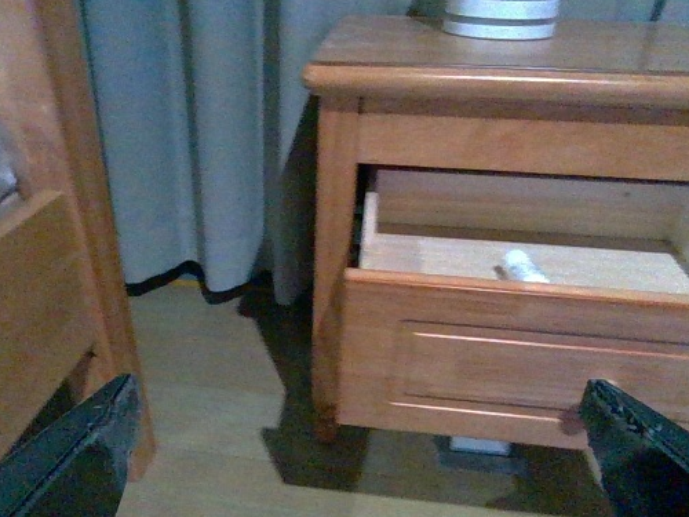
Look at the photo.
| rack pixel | not in the image |
